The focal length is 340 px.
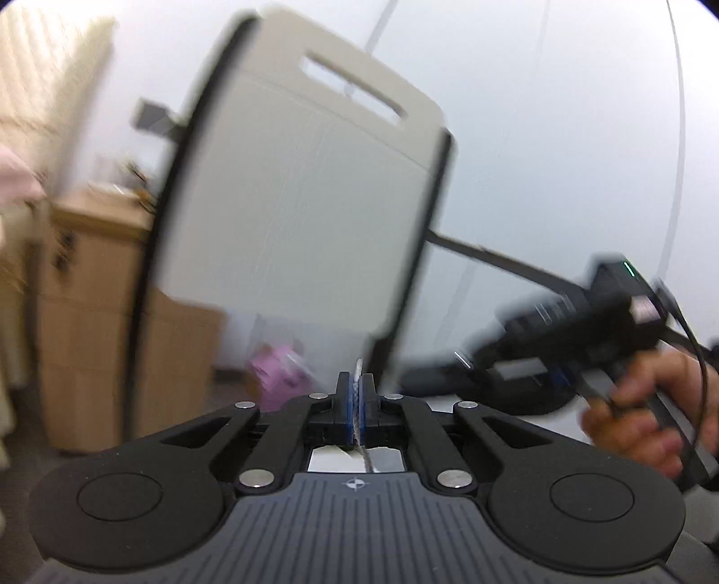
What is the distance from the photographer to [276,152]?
1.029 ft

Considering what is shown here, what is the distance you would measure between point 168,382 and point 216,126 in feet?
1.88

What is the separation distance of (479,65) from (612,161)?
1.445 feet

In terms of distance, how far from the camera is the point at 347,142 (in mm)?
355

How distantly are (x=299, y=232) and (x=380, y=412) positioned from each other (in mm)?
277

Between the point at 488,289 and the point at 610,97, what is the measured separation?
1.595ft

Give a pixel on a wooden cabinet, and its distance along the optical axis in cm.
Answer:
(90, 315), 48.8 cm

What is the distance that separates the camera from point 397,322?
454mm

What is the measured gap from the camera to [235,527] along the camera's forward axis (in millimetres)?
44

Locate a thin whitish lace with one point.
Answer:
(358, 369)

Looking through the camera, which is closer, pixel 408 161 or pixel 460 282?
pixel 408 161

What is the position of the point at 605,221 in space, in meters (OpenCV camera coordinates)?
(0.425, -0.135, 0.444)

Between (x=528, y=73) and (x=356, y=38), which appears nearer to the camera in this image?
(x=528, y=73)

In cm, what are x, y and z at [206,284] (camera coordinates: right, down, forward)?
(-14.5, -1.6, 30.7)

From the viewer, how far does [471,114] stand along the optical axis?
0.67 metres

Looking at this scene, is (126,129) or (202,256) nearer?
(202,256)

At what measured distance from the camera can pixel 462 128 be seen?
69.0 centimetres

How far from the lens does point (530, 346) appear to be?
0.16 meters

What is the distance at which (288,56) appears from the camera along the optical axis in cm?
28.7
